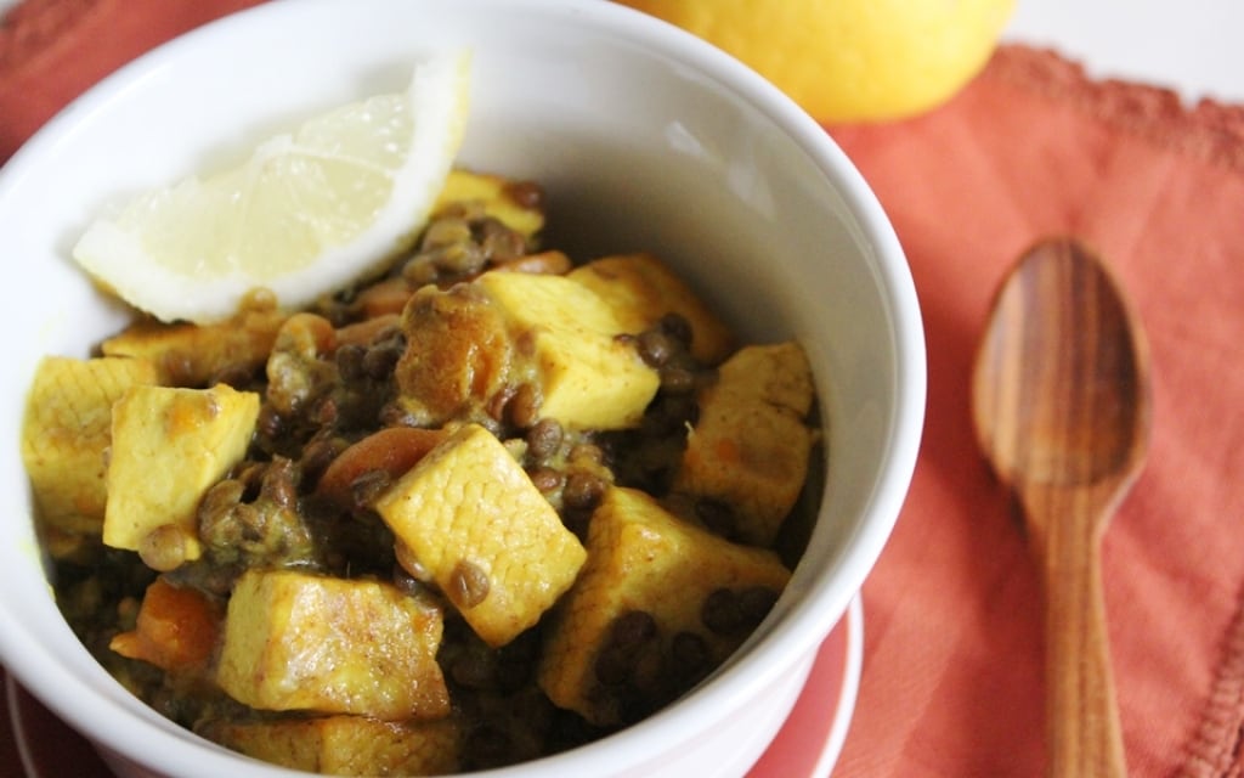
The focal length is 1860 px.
Quick check: how far is the lemon seen at (290,206) from the yellow tofu cube seen at (346,743)?
Answer: Approximately 0.091 m
Does the lemon seen at (290,206) sit beyond the 0.7 m mark from the camera?
Answer: Nope
Please report the distance between the lens and the yellow tofu cube seen at (346,743).
Answer: Approximately 0.242 m
How far are the spot at pixel (951,624) and the spot at pixel (68,259) from each other?
Answer: Approximately 0.157 m
The spot at pixel (68,259): less than 0.66 m from camera?
Answer: Yep
Please tell me the depth of the spot at pixel (951,624) as seen from the camera.
Answer: Approximately 0.319 m
Camera distance of the spot at pixel (102,30)?
Answer: Approximately 0.388 m
Estimate the distance from the camera to the spot at pixel (948,68).
Answer: Approximately 0.370 m
